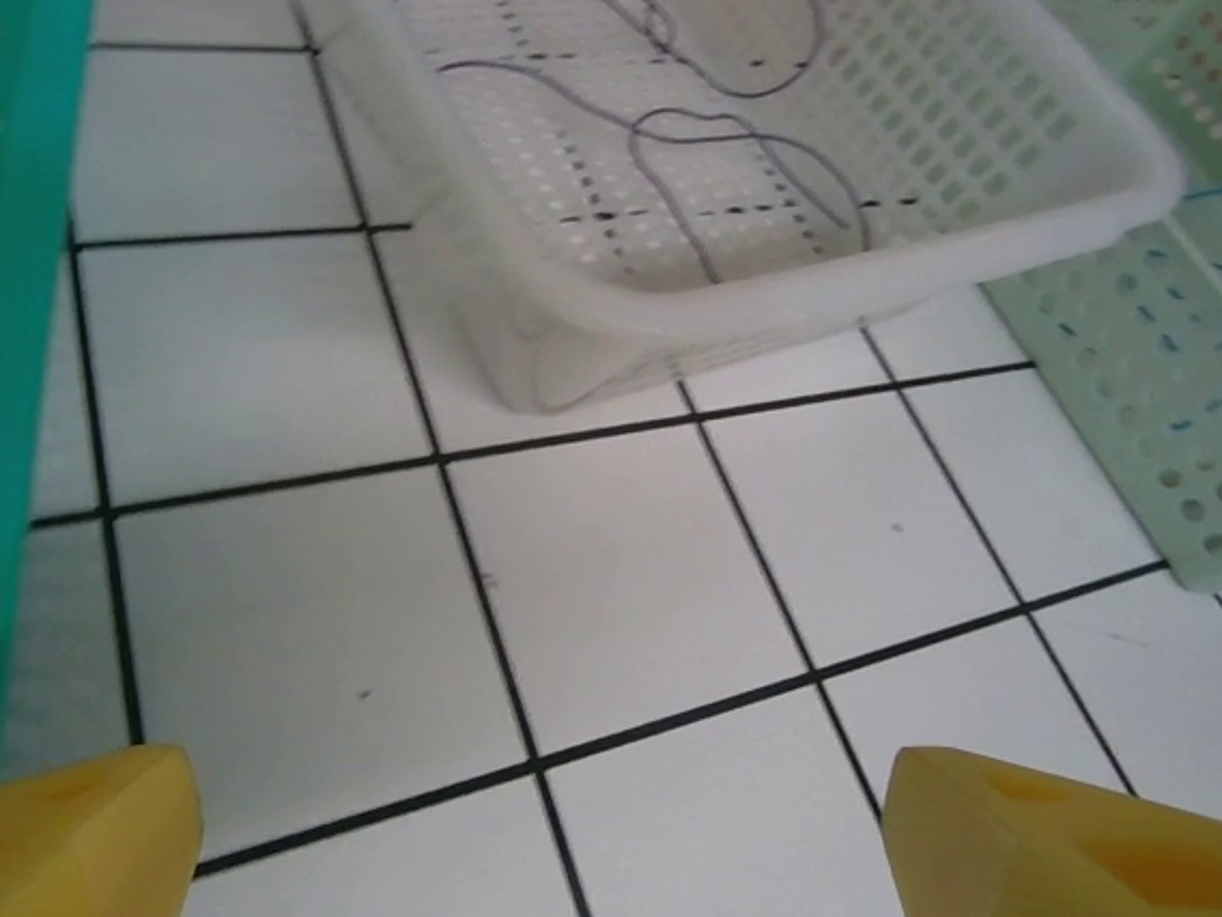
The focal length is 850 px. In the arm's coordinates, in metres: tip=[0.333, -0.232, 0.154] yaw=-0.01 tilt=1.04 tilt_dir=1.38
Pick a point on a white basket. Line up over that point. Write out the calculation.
White basket: pixel (1050, 128)
Going straight down, the gripper lands at: (371, 901)
Offset right in the picture ≈ 0.213 m
Offset up in the picture ≈ 0.257 m
Picture right, in the arm's axes = (cos(yaw), sin(yaw)) = (cos(-0.01), sin(-0.01)) = (1.000, -0.010)
Picture up, in the arm's axes = (-sin(yaw), cos(yaw)) = (0.010, 1.000)
Move = offset right * picture right + offset up * picture up = 0.213 * (1.000, -0.010) + 0.257 * (0.010, 1.000) = (0.216, 0.255) m
New position = tip + move = (0.333, -0.232) + (0.216, 0.255) = (0.549, 0.023) m
Distance to move = sqrt(0.216^2 + 0.255^2) = 0.334 m
Lined up before moving (within 0.02 m)? 0.334 >= 0.02, so no
